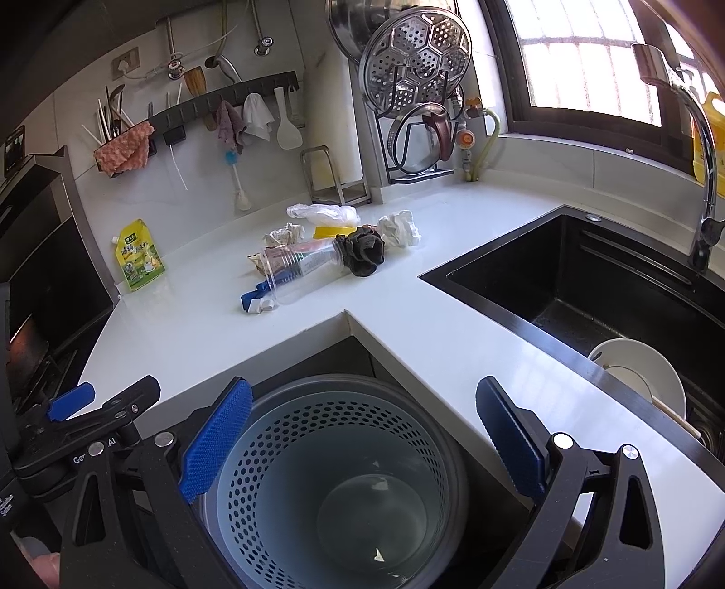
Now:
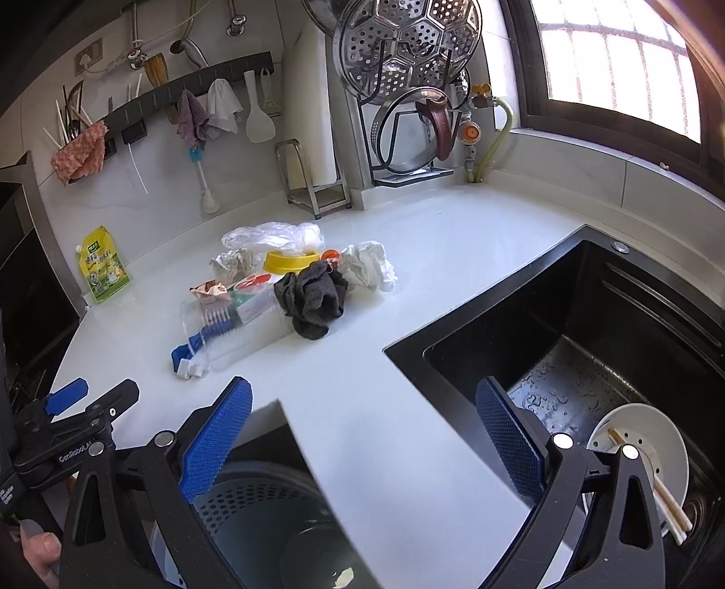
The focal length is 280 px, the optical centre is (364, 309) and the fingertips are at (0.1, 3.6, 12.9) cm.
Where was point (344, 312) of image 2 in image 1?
[384, 260]
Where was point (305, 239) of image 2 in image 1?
[347, 215]
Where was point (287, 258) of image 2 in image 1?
[335, 227]
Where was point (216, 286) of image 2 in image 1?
[279, 246]
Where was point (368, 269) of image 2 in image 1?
[400, 230]
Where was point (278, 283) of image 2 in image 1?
[337, 238]
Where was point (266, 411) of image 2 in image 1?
[335, 321]
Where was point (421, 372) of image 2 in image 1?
[450, 286]
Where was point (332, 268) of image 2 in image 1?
[373, 231]
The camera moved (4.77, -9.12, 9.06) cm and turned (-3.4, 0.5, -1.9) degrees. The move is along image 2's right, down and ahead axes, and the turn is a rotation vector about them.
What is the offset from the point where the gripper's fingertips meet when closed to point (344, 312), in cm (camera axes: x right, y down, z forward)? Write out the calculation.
Match in image 1: (384, 260)
Lens distortion: small
Without the rotation = (384, 260) rotated by (3.4, -0.5, 1.9) degrees = (384, 243)
Disparity in y = 243 - 312 = -69 px
Pixels from centre = 243 - 309 = -66 px
Depth = (focal length × move down - pixels from centre × move ahead) / disparity = (280 × (-9.12) - (-66) × 9.06) / (-69) = (-2553.6 - (-597.96)) / (-69) = -1955.64 / (-69) = 28.3 cm
Right of the camera = (x - centre x) × depth / focal length = (344 - 364) × 28.3 / 280 = -2.0 cm
Down from the camera = (y - centre y) × depth / focal length = (312 - 309) × 28.3 / 280 = 0.3 cm
From the fingertips = (right, down, depth) - fingertips = (-2.0, 0.3, 28.3) - (0.1, 3.6, 12.9) = (-2.1, -3.3, 15.4) cm
Between the fingers? no
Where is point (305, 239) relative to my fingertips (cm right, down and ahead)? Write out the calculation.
Match in image 1: (347, 215)
Lens distortion: small
Without the rotation = (347, 215) rotated by (3.4, -0.5, 1.9) degrees = (348, 195)
Disparity in y = 195 - 239 = -44 px
Pixels from centre = 195 - 309 = -114 px
Depth = (focal length × move down - pixels from centre × move ahead) / disparity = (280 × (-9.12) - (-114) × 9.06) / (-44) = (-2553.6 - (-1032.84)) / (-44) = -1520.76 / (-44) = 34.6 cm
Right of the camera ≈ -7.6 cm
Down from the camera ≈ -8.9 cm
From the fingertips = (right, down, depth) - fingertips = (-7.6, -8.9, 34.6) - (0.1, 3.6, 12.9) = (-7.7, -12.5, 21.7) cm
Between the fingers? no
